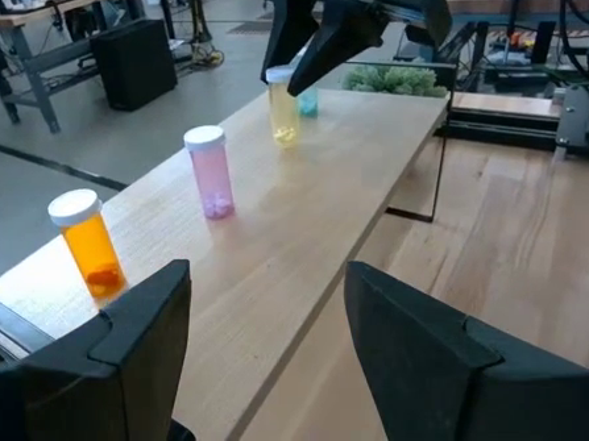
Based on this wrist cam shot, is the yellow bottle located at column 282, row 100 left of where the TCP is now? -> No
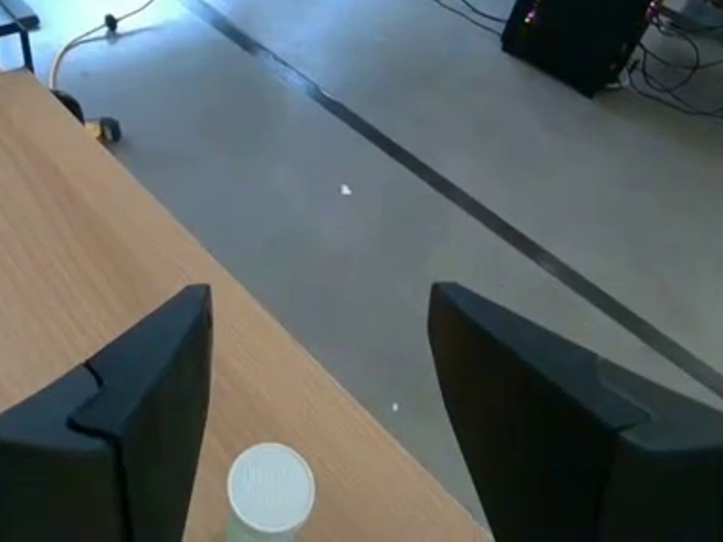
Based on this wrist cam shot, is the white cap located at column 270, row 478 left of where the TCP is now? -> Yes
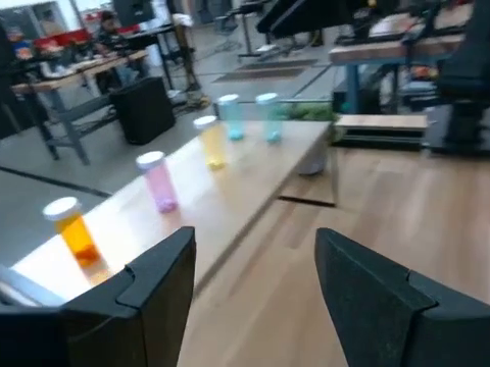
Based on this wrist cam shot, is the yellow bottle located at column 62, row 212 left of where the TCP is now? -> Yes
